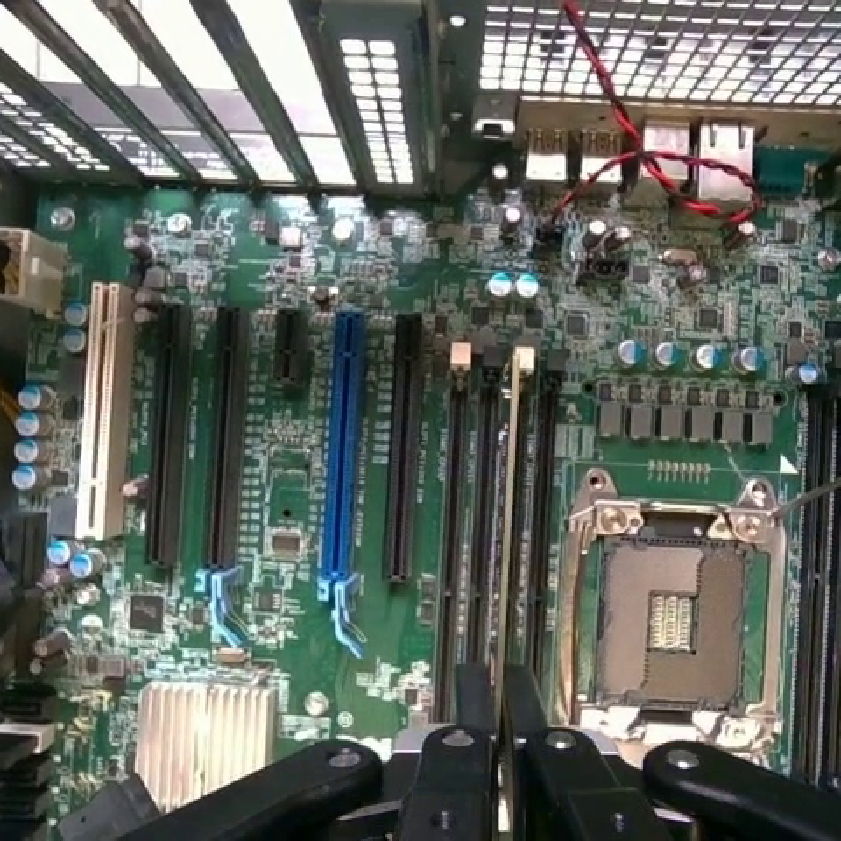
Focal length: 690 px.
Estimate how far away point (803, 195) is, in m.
0.241
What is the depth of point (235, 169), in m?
0.227
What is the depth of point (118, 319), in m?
0.228
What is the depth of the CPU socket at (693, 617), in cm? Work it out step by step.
Actual size: about 7.7 cm
Edge pixels: (562, 611), (782, 622)
Size in the image = sqrt((782 - 562)^2 + (622 - 611)^2) = 220 px
Depth = focal length * actual size / size in the image = 690 * 7.7 / 220 = 24.1 cm
